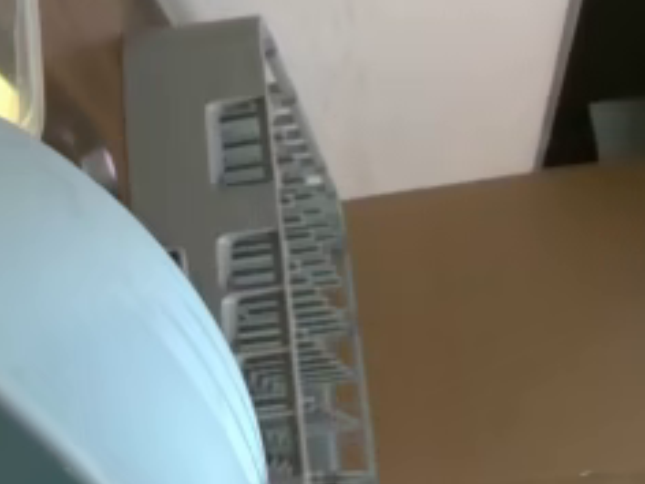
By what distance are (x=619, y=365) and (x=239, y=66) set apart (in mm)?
734

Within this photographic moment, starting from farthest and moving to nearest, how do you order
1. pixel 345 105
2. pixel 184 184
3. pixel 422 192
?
1. pixel 422 192
2. pixel 345 105
3. pixel 184 184

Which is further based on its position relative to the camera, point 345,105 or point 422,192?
point 422,192

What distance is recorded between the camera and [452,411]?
45.49 inches

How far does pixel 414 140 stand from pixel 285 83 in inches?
15.22

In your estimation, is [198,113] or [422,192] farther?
[422,192]

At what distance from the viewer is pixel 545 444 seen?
1.13 metres

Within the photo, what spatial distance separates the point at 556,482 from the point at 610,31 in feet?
1.77

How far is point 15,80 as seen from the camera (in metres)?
0.20

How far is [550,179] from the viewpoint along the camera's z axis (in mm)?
1231

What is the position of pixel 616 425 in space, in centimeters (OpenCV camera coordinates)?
(35.8, 22.5, 112.0)

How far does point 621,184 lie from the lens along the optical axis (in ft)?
3.98

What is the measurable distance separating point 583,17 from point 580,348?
1.415 ft

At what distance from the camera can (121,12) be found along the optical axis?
63.4cm

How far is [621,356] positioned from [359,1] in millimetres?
604

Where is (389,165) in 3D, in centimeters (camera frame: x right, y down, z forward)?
(8.5, -10.0, 117.2)

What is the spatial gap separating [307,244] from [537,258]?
0.48 meters

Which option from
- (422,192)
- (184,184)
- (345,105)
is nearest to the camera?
(184,184)

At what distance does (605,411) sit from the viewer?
1.13 m

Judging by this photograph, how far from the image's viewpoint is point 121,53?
2.034ft

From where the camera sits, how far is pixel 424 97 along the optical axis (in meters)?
1.01

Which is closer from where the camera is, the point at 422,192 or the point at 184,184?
the point at 184,184

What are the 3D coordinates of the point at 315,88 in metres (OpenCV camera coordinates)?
(-0.009, -0.161, 0.940)
